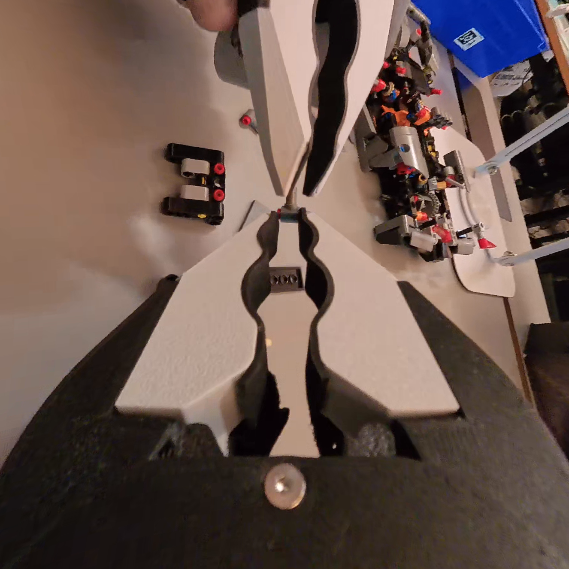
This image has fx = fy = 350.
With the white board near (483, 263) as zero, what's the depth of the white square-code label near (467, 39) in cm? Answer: 7.2
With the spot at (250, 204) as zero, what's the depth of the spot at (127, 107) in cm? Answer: -4.1
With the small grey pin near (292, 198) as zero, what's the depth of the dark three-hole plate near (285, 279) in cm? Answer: 7.8
